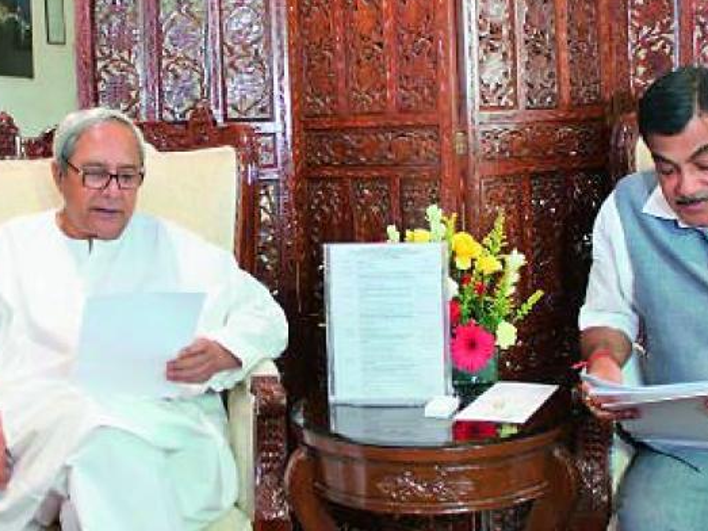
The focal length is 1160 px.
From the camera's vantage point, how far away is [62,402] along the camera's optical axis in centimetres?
203

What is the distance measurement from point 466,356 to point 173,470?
0.68 m

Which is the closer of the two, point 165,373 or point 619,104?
point 165,373

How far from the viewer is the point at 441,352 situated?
2.32 metres

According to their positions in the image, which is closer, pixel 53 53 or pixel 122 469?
pixel 122 469

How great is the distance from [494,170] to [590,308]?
0.91 meters

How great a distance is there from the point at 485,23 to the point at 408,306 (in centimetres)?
95

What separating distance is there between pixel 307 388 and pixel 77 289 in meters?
1.00

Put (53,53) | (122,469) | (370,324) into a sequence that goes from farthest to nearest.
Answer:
(53,53)
(370,324)
(122,469)

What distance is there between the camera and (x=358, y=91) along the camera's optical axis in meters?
3.06

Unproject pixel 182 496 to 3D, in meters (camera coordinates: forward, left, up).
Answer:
(2.04, 0.30, -0.40)

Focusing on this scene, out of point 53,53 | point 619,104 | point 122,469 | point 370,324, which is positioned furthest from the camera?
point 53,53

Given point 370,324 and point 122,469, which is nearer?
point 122,469

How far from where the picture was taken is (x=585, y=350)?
2.06 metres

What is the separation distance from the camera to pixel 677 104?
5.91ft

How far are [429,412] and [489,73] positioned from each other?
105 cm

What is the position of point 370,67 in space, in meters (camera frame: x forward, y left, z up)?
(3.04, -0.04, 0.52)

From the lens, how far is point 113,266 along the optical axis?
2.28m

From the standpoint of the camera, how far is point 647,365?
6.81ft

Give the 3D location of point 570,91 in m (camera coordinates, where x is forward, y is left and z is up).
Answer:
(2.98, -0.56, 0.45)

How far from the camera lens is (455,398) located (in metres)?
2.32

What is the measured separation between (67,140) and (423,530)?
1.29 meters

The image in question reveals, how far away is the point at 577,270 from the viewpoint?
3042mm
